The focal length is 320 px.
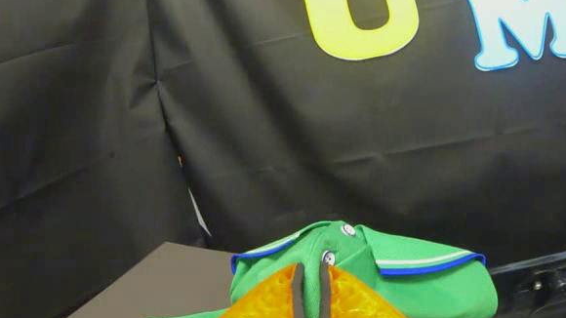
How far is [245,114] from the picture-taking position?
0.914 metres

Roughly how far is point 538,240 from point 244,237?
941 millimetres

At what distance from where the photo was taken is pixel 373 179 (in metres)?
0.857

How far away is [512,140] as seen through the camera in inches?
25.92

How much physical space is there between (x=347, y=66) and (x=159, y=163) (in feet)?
2.043

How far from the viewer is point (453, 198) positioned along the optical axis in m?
0.775

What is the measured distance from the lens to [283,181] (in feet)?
3.172

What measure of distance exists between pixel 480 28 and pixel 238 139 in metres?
0.755

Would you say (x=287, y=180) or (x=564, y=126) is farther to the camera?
(x=287, y=180)

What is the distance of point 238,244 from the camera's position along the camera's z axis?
3.456 ft

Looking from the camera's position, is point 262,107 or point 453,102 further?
point 262,107

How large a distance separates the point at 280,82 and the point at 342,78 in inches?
6.69

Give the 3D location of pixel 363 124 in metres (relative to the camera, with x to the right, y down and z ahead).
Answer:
(0.212, -0.105, 0.824)

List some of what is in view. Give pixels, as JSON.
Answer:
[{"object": "shirt", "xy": [437, 293]}]

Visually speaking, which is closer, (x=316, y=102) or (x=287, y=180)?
(x=316, y=102)

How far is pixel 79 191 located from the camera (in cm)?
70.9

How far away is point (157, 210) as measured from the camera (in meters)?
0.893

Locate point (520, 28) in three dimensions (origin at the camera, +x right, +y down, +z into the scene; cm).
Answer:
(57.2, -36.1, 55.8)
